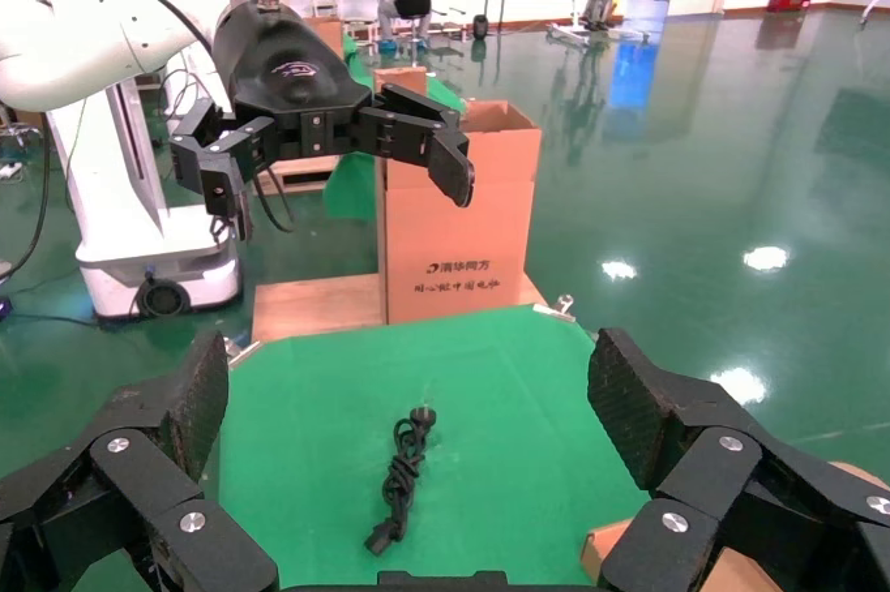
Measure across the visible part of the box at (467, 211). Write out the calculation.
Real size ≈ 37.4 cm
Edges: (379, 214), (530, 209)
Size in pixels = √((530 − 379)² + (214 − 209)²) = 151 px
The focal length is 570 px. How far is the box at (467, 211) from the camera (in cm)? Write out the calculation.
Distance = focal length × real size ÷ size in pixels = 570 × 37.4 ÷ 151 = 141.2 cm
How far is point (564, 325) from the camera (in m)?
0.94
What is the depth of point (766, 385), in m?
1.40
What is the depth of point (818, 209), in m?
2.17
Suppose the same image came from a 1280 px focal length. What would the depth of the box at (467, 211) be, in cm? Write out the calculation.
Distance = focal length × real size ÷ size in pixels = 1280 × 37.4 ÷ 151 = 317.0 cm
